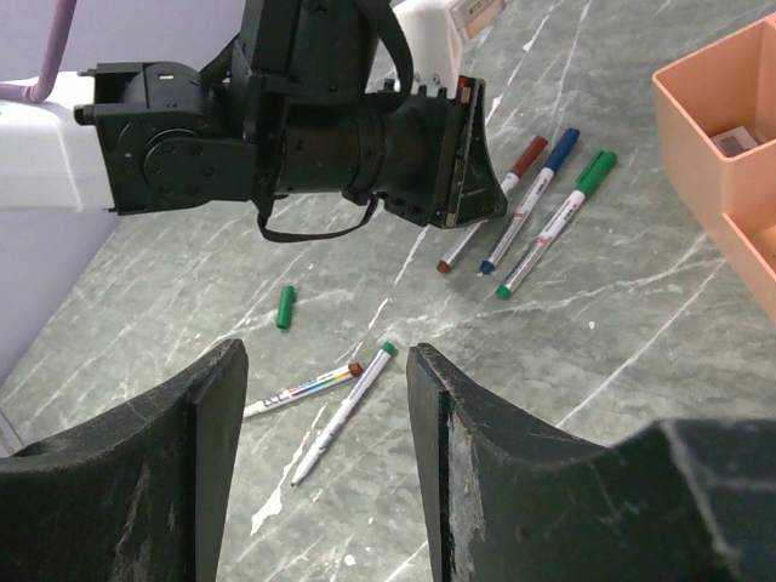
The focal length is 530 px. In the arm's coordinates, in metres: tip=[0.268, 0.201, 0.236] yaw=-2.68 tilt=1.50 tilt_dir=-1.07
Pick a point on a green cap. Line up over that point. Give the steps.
Green cap: at (604, 160)
Going straight down, the gripper lands at: (528, 517)
Error right in the image ≈ 0.109 m
Error up in the image ≈ 0.239 m
Image right, in the arm's axes = (cos(yaw), sin(yaw)) = (cos(-2.68), sin(-2.68)) = (-0.895, -0.445)
Image up, in the arm's axes = (-sin(yaw), cos(yaw)) = (0.445, -0.895)
Move = error right × image right + error up × image up = 0.109 × (-0.895, -0.445) + 0.239 × (0.445, -0.895) = (0.009, -0.262) m
Goal = tip + move = (0.268, 0.201) + (0.009, -0.262) = (0.277, -0.061) m
Length of the move = √(0.009² + (-0.262)²) = 0.262 m
Lined up already (within 0.02 m)? 0.262 ≥ 0.02, so no
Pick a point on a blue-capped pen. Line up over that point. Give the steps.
Blue-capped pen: at (564, 144)
Going straight down, the gripper lands at: (528, 517)
Error right in the image ≈ 0.087 m
Error up in the image ≈ 0.269 m
Image right, in the arm's axes = (cos(yaw), sin(yaw)) = (cos(-2.68), sin(-2.68)) = (-0.895, -0.445)
Image up, in the arm's axes = (-sin(yaw), cos(yaw)) = (0.445, -0.895)
Move = error right × image right + error up × image up = 0.087 × (-0.895, -0.445) + 0.269 × (0.445, -0.895) = (0.042, -0.279) m
Goal = tip + move = (0.268, 0.201) + (0.042, -0.279) = (0.310, -0.078) m
Length of the move = √(0.042² + (-0.279)²) = 0.282 m
Lined up already (within 0.02 m)? 0.282 ≥ 0.02, so no
